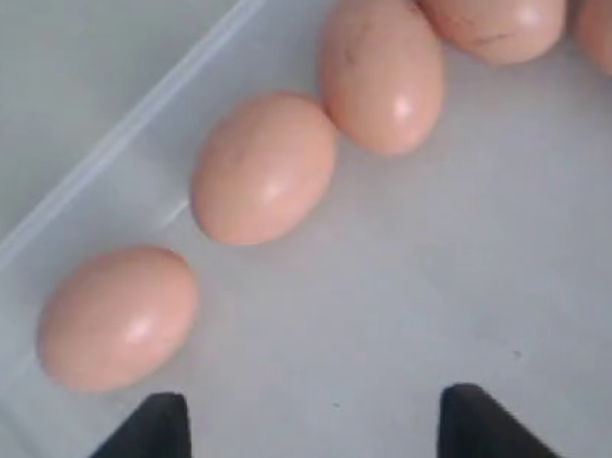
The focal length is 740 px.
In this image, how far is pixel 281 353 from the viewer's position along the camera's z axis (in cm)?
26.8

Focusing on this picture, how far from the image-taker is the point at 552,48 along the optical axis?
10.73 inches

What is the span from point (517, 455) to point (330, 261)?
0.594ft

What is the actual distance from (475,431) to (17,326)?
23.6 centimetres

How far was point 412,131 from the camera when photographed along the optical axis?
0.793 ft

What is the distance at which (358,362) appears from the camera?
262 mm

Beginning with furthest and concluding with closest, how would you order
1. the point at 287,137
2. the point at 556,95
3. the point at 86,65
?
the point at 86,65, the point at 556,95, the point at 287,137

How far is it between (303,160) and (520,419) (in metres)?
0.112

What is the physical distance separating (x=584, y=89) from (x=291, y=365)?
0.471ft

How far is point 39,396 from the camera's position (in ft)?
0.930

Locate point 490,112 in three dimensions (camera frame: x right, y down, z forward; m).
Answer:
(0.067, -0.043, 0.272)

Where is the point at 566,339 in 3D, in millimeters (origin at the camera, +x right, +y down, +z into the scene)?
(87, 37, 250)

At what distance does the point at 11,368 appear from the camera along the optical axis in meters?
0.288

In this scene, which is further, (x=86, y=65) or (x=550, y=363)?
(x=86, y=65)

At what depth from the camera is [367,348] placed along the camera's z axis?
26.2cm

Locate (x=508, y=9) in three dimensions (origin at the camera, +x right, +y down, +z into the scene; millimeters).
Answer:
(63, -68, 233)

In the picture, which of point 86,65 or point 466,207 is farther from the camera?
point 86,65

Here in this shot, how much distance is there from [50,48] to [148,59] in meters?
0.045

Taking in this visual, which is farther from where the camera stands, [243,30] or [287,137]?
[243,30]

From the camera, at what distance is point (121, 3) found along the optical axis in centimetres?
31.2

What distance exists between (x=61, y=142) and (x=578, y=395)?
21.8cm

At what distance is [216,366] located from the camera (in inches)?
10.71

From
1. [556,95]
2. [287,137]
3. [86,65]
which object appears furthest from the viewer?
[86,65]
